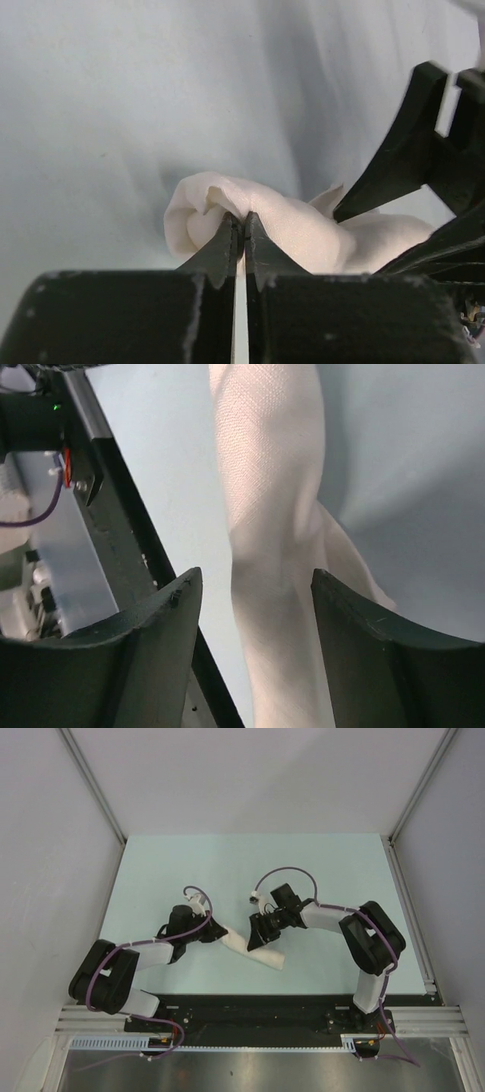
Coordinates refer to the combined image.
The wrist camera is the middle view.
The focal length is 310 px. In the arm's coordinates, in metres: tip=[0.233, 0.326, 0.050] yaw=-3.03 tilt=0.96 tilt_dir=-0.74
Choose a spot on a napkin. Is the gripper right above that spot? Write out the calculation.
Napkin: at (268, 504)
Going straight down, the gripper lands at: (257, 573)
Gap right in the image ≈ 0.014 m
Gap up in the image ≈ 0.035 m
Image right, in the arm's axes = (cos(yaw), sin(yaw)) = (cos(-3.03), sin(-3.03)) = (-0.994, -0.111)
Image up, in the arm's axes = (-sin(yaw), cos(yaw)) = (0.111, -0.994)
Move = gap right · image right + gap up · image up = 0.014 · (-0.994, -0.111) + 0.035 · (0.111, -0.994) = (-0.010, -0.036) m
Goal = tip + move = (0.233, 0.326) + (-0.010, -0.036) = (0.223, 0.290) m
Length of the move = √((-0.010)² + (-0.036)²) = 0.037 m
Lined up (within 0.02 m)? 0.037 ≥ 0.02, so no
